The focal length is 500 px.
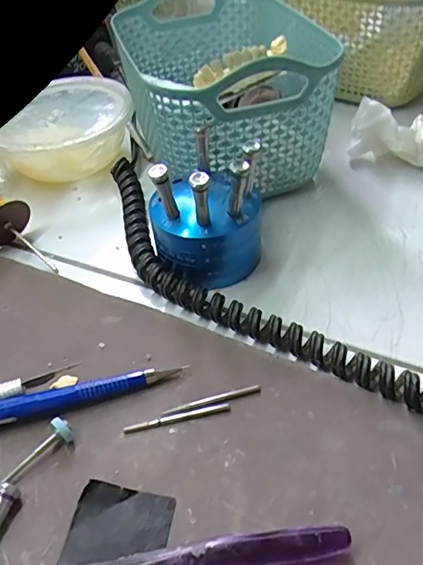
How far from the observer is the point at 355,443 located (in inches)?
7.78

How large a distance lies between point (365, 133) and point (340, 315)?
0.491 ft

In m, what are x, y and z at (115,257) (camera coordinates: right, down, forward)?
(-0.056, -0.015, 0.290)

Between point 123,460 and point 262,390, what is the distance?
0.209 feet

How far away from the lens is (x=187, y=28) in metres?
0.376

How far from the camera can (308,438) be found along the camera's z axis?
0.201 meters

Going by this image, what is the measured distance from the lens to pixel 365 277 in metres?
0.267

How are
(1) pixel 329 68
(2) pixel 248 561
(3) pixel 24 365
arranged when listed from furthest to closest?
1. (1) pixel 329 68
2. (3) pixel 24 365
3. (2) pixel 248 561

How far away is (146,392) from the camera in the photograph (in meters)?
0.220

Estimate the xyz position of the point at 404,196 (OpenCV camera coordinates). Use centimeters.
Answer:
(12.2, -5.5, 31.4)

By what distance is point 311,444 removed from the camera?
19.9 centimetres

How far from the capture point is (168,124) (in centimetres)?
26.7

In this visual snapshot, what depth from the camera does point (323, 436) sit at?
0.658ft

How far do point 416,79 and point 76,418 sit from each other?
1.108 ft

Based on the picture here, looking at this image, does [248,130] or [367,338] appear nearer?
[367,338]

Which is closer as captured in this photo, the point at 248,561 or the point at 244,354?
the point at 248,561

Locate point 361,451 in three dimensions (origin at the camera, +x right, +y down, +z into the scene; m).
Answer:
(0.058, 0.065, 0.195)

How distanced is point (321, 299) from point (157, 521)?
13.1 cm

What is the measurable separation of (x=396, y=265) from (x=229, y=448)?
139 mm

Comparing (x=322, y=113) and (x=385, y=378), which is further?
(x=322, y=113)

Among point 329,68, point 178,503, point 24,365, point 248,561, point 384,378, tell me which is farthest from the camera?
point 329,68

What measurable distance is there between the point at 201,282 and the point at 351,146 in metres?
0.159

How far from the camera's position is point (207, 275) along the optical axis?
10.18 inches
